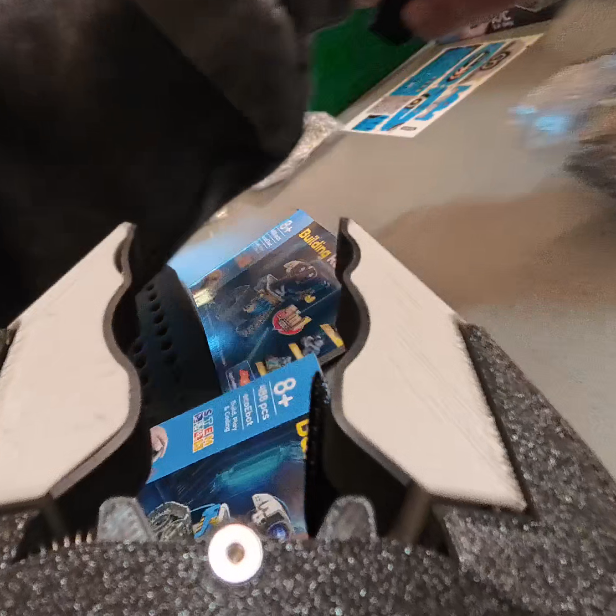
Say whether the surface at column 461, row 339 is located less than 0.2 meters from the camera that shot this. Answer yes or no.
Yes
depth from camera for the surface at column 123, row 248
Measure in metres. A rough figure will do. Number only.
0.11
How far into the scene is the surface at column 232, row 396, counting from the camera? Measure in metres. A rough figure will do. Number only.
0.25
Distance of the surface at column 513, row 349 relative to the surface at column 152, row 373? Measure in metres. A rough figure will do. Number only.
0.22
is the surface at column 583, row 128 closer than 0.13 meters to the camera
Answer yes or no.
No
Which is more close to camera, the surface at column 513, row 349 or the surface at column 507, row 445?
surface at column 507, row 445
